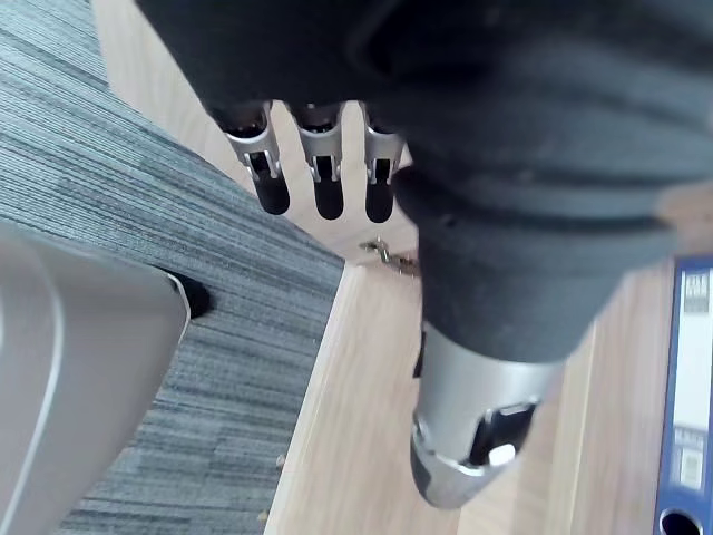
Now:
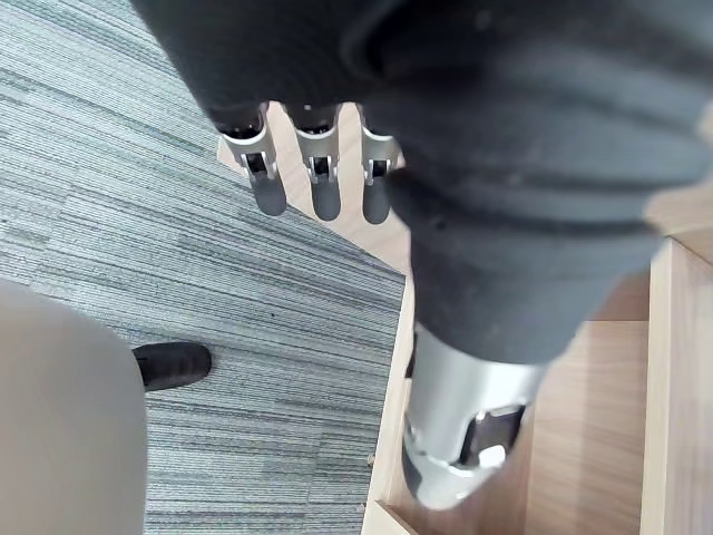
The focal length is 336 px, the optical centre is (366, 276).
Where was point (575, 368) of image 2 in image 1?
hidden
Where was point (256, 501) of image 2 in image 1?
[128, 500]
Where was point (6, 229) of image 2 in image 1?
out of view
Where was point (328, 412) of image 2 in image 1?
[231, 404]
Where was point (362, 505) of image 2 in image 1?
[265, 513]
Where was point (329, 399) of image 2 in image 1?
[234, 389]
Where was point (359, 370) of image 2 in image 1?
[277, 359]
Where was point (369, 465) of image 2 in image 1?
[278, 467]
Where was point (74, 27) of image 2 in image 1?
out of view
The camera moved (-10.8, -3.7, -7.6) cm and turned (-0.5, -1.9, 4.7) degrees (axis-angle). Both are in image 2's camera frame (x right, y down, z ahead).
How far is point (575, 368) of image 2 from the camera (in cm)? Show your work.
In image 1: hidden, so can't triangulate
Estimated depth ~ 70.3 cm
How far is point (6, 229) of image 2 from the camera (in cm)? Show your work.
In image 1: out of view, so can't triangulate
Estimated depth ~ 44.9 cm
